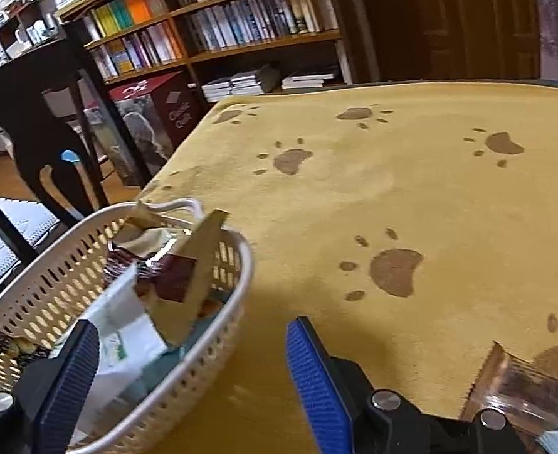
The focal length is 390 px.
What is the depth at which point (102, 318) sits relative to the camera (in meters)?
0.18

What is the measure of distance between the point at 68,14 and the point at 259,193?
225.4 cm

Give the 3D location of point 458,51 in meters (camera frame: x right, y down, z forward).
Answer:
(0.832, -0.747, 1.448)

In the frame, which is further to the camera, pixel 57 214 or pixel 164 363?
pixel 57 214

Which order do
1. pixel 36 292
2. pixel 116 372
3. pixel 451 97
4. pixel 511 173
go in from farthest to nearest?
pixel 451 97
pixel 511 173
pixel 36 292
pixel 116 372

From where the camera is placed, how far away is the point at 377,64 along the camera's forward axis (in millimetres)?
1655

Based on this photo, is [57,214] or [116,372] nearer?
[116,372]

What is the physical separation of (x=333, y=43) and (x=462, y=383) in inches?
63.61

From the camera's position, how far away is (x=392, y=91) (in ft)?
1.53

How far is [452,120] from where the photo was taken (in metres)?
0.39

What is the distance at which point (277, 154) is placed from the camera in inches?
16.01

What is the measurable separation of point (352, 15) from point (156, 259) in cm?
161.5

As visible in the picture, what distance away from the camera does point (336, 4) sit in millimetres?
1370

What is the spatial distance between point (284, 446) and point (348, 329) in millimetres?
84

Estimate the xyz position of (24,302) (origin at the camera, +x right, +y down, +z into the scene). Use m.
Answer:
(-0.182, 0.057, 0.232)

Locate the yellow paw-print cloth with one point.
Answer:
(447, 201)

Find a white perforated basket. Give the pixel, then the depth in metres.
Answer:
(46,289), 0.246 metres

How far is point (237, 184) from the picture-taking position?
0.38m

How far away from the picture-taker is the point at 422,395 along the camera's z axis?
19.3 centimetres
